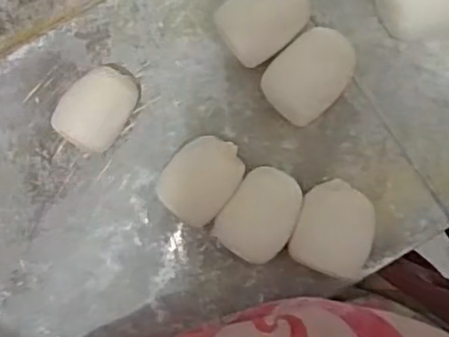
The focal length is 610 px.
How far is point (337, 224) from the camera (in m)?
0.422
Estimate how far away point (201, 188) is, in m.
0.423
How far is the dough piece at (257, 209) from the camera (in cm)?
43.8
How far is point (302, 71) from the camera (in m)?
0.428
